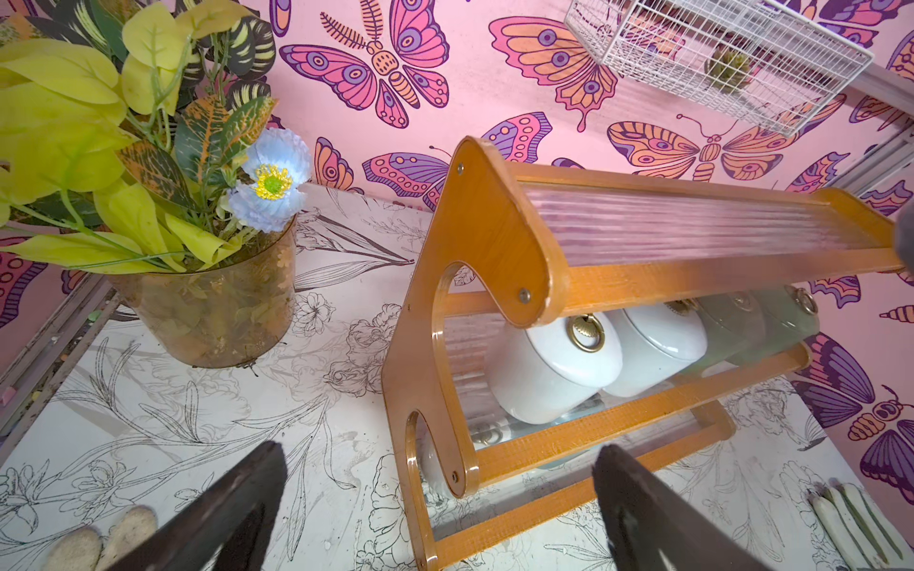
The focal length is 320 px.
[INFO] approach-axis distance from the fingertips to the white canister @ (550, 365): 9.2cm.
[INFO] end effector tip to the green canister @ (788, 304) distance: 40.1cm.
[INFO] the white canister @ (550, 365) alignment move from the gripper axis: Right 6.7cm / down 4.6cm.
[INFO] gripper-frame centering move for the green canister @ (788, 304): Right 33.8cm / down 7.2cm.
